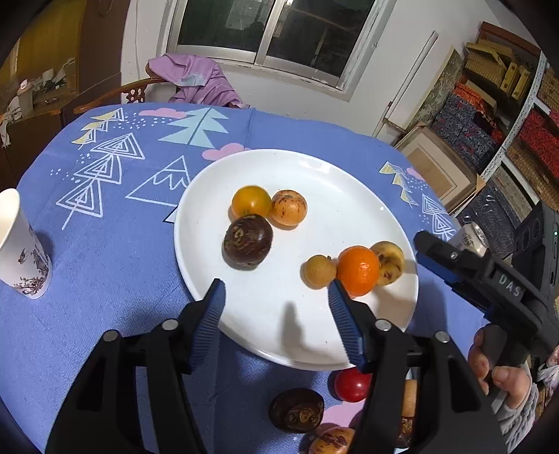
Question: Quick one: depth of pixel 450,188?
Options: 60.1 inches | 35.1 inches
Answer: 35.1 inches

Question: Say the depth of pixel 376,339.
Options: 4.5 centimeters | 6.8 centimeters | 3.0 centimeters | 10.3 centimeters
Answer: 6.8 centimeters

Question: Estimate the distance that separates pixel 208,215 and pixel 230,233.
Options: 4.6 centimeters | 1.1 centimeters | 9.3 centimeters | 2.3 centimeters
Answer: 4.6 centimeters

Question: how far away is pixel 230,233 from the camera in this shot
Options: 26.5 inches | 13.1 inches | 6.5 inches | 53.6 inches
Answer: 6.5 inches

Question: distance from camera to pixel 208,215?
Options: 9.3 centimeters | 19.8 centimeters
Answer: 19.8 centimeters

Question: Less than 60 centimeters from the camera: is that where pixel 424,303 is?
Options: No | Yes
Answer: Yes

